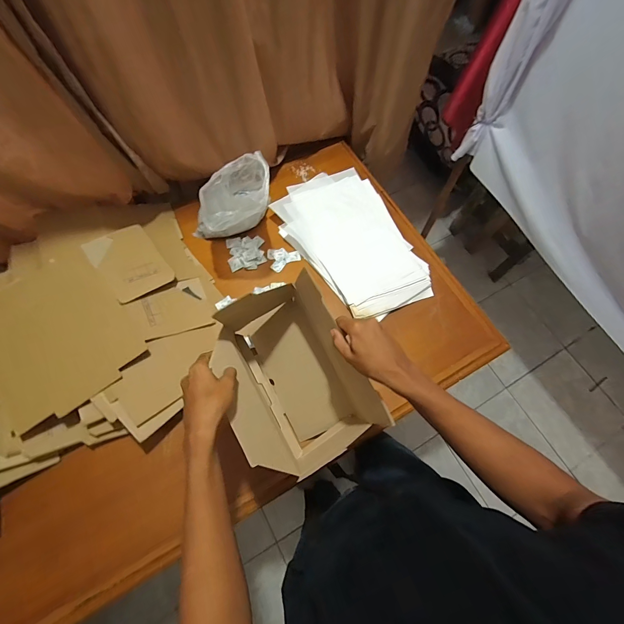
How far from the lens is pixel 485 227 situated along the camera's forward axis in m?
1.59

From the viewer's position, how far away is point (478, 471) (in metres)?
0.40

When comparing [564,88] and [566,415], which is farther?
[566,415]

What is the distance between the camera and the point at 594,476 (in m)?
1.33

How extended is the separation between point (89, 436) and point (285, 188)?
2.429 feet

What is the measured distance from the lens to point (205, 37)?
0.55m

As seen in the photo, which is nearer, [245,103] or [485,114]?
[245,103]

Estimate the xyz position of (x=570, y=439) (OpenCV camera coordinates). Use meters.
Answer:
(1.104, 0.543, 1.365)

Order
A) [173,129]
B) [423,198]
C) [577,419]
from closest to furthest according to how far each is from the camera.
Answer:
[173,129] < [577,419] < [423,198]

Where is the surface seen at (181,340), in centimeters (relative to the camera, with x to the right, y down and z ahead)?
(-28.6, 6.2, 69.9)

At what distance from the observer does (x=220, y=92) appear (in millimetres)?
655

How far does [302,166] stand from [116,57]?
0.52 meters

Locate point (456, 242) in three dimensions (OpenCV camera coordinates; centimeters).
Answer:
(80.5, -38.9, 178.5)

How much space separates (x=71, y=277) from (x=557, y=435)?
5.998 feet

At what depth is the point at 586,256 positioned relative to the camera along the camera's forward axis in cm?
86.7

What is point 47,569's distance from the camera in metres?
0.61

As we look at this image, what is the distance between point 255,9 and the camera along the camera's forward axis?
1.876 ft

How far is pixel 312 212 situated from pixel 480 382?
1143 mm

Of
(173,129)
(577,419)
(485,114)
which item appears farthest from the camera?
(577,419)

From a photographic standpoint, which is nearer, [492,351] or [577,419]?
[492,351]

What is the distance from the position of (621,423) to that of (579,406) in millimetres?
160

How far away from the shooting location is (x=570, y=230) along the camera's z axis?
0.87 m

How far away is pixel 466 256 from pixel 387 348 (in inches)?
62.14
